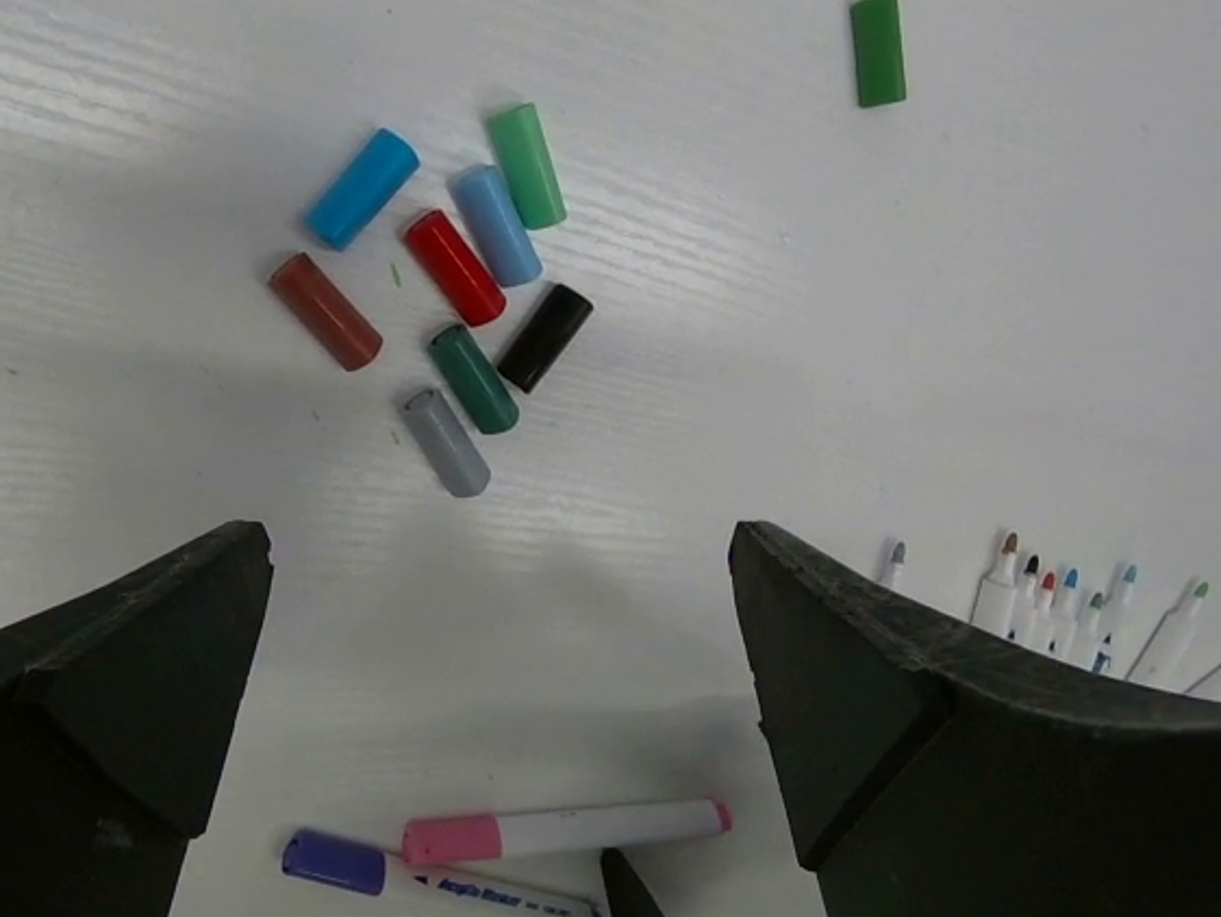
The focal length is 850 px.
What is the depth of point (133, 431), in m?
0.205
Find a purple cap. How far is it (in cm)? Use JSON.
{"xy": [320, 857], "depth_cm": 25.0}
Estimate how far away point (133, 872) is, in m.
0.100
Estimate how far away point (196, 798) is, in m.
0.119
